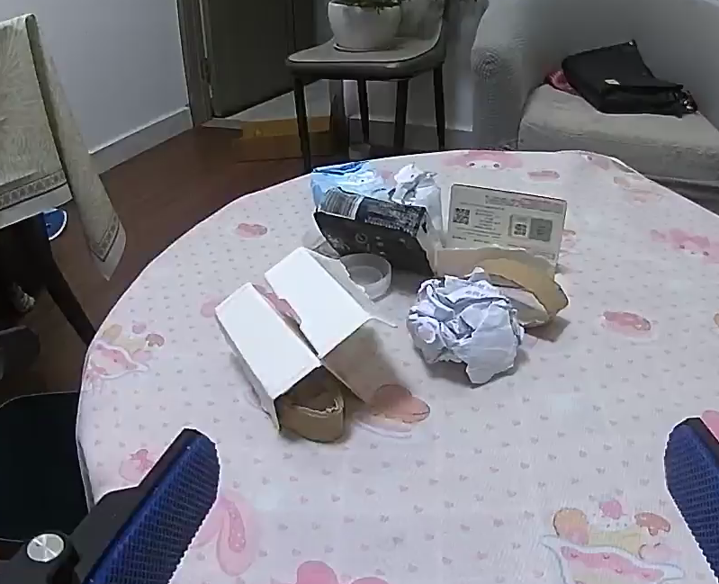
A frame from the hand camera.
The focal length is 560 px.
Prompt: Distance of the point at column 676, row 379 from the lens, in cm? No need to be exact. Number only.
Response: 25

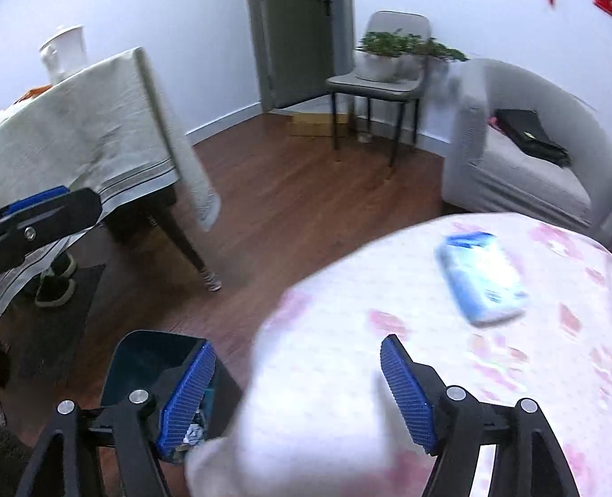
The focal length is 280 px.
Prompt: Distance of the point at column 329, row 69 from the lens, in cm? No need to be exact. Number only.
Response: 235

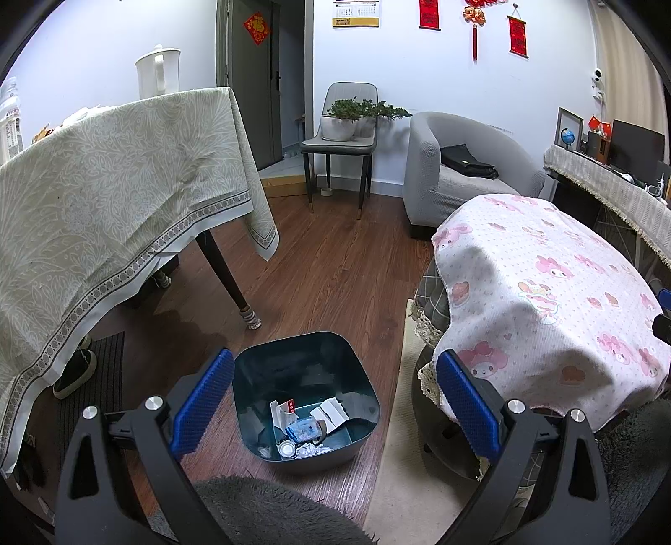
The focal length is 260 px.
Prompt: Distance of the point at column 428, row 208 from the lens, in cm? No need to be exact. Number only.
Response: 114

